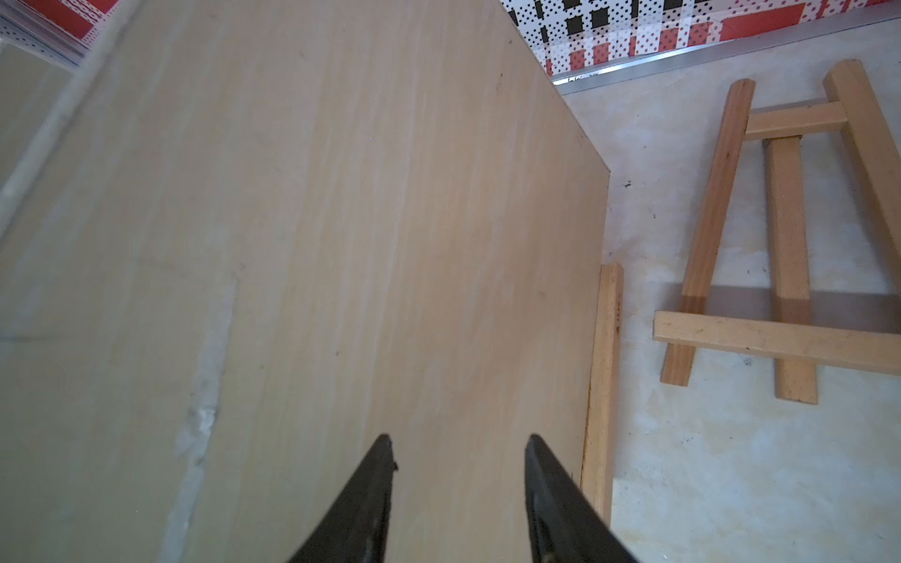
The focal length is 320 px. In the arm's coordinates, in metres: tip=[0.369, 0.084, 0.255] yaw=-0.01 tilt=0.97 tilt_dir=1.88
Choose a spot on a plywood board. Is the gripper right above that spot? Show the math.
Plywood board: pixel (305, 237)
Spot straight below the gripper: (562, 443)
Error right in the image ≈ -0.040 m
Error up in the image ≈ 0.061 m
Image right, in the arm's axes = (cos(yaw), sin(yaw)) = (cos(-0.01), sin(-0.01)) = (1.000, -0.010)
Image up, in the arm's axes = (-sin(yaw), cos(yaw)) = (0.010, 1.000)
Move = error right * image right + error up * image up = -0.040 * (1.000, -0.010) + 0.061 * (0.010, 1.000) = (-0.039, 0.061) m
Target = tip + move = (0.369, 0.084) + (-0.039, 0.061) = (0.330, 0.145) m
Length of the move = sqrt((-0.039)^2 + 0.061^2) = 0.072 m
Lined up (within 0.02 m)? 0.072 >= 0.02, so no
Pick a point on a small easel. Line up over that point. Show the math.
Small easel: pixel (802, 345)
Spot straight below the gripper: (562, 443)
Error right in the image ≈ 0.172 m
Error up in the image ≈ 0.060 m
Image right, in the arm's axes = (cos(yaw), sin(yaw)) = (cos(-0.01), sin(-0.01)) = (1.000, -0.010)
Image up, in the arm's axes = (-sin(yaw), cos(yaw)) = (0.010, 1.000)
Move = error right * image right + error up * image up = 0.172 * (1.000, -0.010) + 0.060 * (0.010, 1.000) = (0.173, 0.058) m
Target = tip + move = (0.369, 0.084) + (0.173, 0.058) = (0.542, 0.142) m
Length of the move = sqrt(0.173^2 + 0.058^2) = 0.182 m
Lined up to begin with (within 0.02 m)? 0.182 >= 0.02, so no
